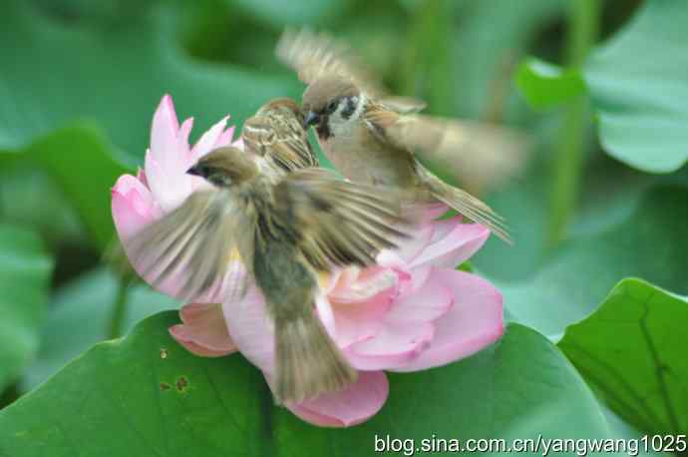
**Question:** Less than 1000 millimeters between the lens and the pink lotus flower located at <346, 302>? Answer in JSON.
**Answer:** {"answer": true}

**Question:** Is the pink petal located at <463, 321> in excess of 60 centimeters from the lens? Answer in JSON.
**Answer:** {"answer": true}

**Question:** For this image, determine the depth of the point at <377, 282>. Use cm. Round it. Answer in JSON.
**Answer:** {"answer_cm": 86}

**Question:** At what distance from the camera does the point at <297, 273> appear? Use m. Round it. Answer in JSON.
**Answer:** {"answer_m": 0.86}

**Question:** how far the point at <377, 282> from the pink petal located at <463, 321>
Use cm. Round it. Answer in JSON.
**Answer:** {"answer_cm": 5}

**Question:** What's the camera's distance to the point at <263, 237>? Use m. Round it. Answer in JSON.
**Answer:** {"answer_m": 0.86}

